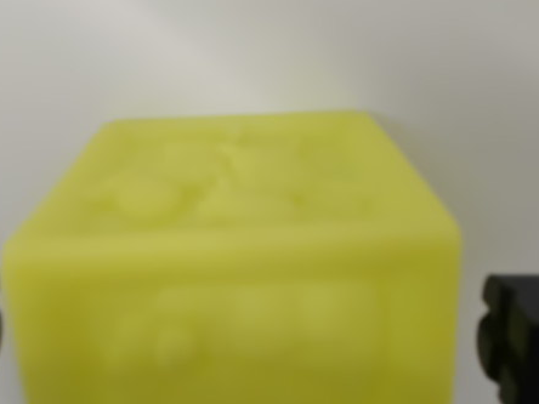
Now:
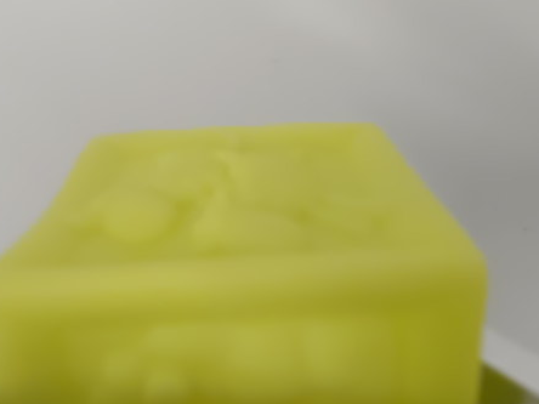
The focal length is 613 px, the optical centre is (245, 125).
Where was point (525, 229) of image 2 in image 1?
out of view
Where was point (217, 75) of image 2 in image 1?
hidden
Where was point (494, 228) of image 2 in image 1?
out of view
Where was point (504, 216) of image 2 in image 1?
out of view
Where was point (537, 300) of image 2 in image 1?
out of view
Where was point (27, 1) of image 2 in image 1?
out of view
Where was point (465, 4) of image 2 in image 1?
out of view
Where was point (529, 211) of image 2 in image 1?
out of view
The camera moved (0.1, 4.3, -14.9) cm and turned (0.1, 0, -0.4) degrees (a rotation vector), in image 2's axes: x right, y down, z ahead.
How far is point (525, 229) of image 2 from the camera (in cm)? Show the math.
Match in image 1: out of view, so can't triangulate
Depth by eye ≈ 29.6 cm
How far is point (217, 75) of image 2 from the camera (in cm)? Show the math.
Match in image 1: hidden, so can't triangulate
Depth by eye ≈ 27.5 cm
